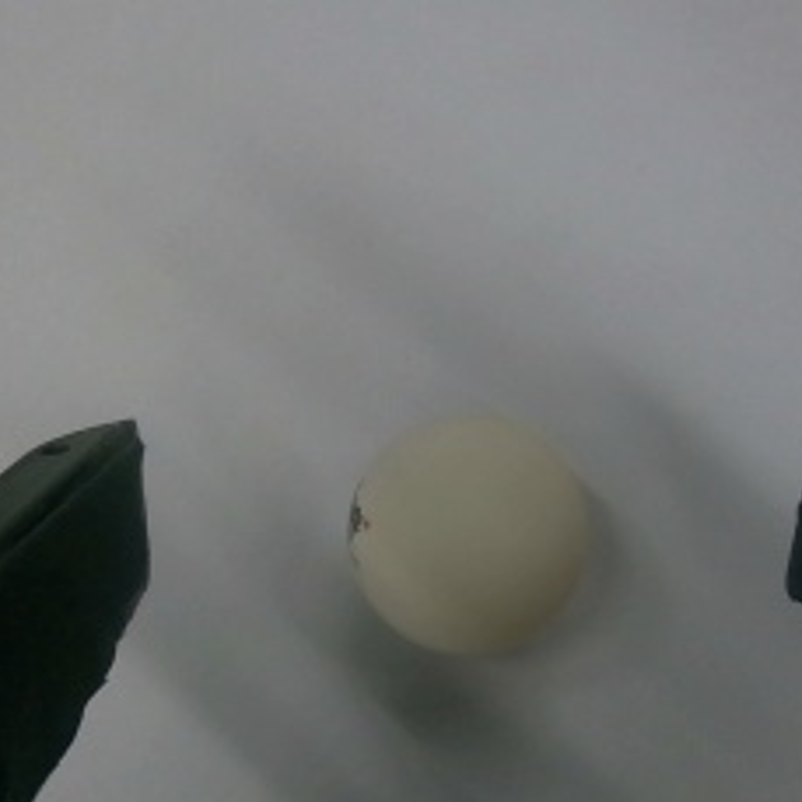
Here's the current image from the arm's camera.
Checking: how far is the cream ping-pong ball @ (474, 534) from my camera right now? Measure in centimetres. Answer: 11.5 centimetres.
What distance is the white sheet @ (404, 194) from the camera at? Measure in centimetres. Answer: 17.7 centimetres.
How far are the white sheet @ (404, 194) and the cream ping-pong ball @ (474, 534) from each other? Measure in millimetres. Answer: 94 millimetres.
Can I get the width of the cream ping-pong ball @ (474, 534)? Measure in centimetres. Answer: 3.9 centimetres.
